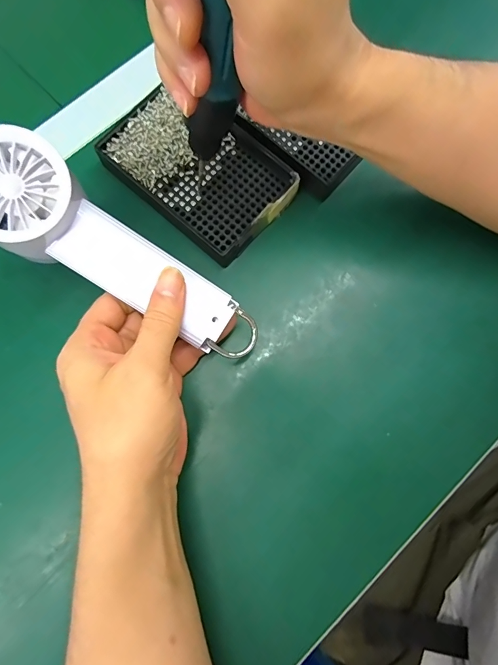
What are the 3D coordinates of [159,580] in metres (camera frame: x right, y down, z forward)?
(-0.048, 0.132, 0.195)

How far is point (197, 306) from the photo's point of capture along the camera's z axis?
0.758 feet

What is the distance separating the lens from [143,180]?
11.13 inches

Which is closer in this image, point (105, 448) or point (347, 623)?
point (105, 448)

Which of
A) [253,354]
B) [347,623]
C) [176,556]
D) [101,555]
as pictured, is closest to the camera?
[101,555]

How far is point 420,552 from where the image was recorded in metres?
0.386

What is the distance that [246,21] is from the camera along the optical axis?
0.447 feet

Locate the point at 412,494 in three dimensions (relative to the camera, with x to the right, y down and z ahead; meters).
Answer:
(0.152, 0.151, 0.341)

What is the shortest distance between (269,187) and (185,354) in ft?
0.479

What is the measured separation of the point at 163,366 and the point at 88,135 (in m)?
0.224

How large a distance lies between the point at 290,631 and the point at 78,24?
51.8 centimetres

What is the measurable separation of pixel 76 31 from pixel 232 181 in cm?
19.4

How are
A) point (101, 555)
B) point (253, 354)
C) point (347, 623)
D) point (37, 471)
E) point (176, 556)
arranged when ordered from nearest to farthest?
point (101, 555) → point (176, 556) → point (253, 354) → point (37, 471) → point (347, 623)

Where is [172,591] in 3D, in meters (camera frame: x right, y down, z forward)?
(-0.042, 0.142, 0.200)

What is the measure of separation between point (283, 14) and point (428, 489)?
367 millimetres

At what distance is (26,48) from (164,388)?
0.343 m

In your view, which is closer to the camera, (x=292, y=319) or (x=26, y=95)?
(x=292, y=319)

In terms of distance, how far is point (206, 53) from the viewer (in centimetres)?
16.5

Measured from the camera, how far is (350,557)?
1.052ft

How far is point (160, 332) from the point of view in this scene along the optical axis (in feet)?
0.669

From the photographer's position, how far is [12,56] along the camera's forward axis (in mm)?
329

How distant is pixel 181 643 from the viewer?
19.5 cm
